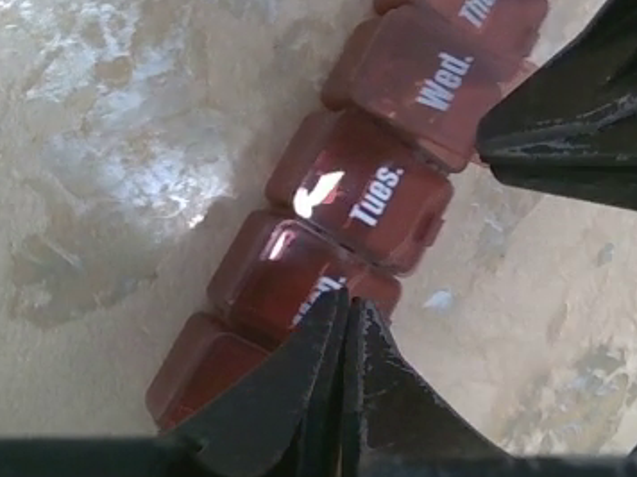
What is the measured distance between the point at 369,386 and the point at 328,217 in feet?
0.241

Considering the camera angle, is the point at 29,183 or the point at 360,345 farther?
the point at 29,183

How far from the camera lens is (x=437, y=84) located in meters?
0.162

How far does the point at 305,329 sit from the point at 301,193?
49 mm

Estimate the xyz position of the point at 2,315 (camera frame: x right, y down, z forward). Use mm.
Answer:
(-68, 16, 158)

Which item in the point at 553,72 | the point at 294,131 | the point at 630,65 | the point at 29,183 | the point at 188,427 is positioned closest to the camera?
the point at 188,427

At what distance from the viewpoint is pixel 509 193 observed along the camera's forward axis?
211 millimetres

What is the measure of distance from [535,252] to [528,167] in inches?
3.87

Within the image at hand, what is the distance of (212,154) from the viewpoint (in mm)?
171

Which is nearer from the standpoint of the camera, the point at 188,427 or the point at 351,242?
the point at 188,427

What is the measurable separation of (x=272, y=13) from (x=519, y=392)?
141 mm

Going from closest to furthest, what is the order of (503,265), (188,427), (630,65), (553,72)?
(188,427), (630,65), (553,72), (503,265)

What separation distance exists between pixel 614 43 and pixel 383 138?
0.060 metres

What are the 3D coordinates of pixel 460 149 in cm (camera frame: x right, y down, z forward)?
(3.5, -2.2, 16.8)

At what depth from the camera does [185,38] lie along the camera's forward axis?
16.4 centimetres

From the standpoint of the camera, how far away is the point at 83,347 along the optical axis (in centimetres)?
16.6

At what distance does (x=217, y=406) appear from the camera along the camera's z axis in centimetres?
8.8

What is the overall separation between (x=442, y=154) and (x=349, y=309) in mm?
56

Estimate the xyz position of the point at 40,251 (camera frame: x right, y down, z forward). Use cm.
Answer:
(-6.0, 0.3, 15.9)

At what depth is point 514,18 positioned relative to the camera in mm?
174

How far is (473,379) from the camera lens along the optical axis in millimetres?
216

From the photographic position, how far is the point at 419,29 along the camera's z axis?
16.0 cm
